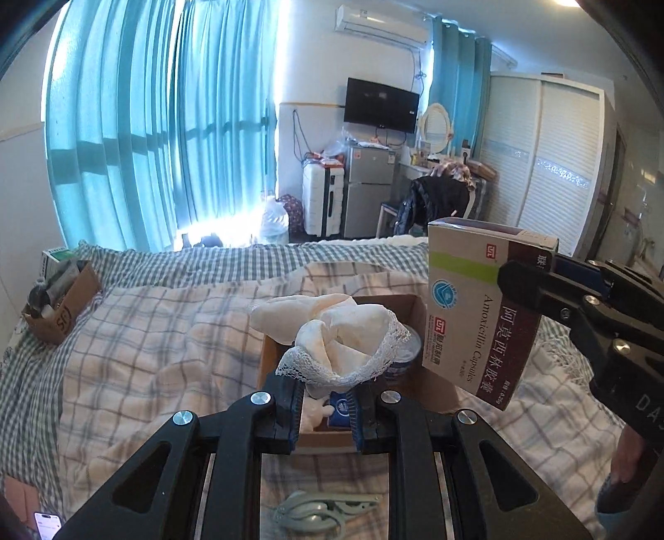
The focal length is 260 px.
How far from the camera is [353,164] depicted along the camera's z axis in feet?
6.040

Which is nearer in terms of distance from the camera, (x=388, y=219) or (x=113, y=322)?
(x=113, y=322)

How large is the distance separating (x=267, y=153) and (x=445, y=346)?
2.364 m

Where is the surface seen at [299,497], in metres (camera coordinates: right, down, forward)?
(-0.027, 0.244, 0.215)

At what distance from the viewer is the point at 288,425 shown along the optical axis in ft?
0.236

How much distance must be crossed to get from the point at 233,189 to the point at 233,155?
0.323 meters

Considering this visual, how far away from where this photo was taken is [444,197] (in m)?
1.308

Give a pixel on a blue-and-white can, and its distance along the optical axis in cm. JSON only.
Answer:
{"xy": [401, 362], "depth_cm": 30.2}

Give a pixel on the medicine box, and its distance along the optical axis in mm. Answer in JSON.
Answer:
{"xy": [477, 312], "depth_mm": 122}

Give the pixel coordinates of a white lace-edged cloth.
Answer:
(340, 332)

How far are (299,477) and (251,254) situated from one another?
48.3 cm

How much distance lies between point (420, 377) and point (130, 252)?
0.756 metres

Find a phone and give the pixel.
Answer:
(46, 526)

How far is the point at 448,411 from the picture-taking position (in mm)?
224

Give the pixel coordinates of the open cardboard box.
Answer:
(264, 366)

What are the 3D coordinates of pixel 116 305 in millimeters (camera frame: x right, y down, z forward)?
(-417, 44, 391)

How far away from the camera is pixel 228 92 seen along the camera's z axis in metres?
1.634

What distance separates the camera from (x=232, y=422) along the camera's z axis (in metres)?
0.066

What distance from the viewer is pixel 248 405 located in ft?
0.244

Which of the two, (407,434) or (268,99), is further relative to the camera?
(268,99)

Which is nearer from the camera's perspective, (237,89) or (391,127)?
(237,89)

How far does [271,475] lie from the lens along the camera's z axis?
0.818ft
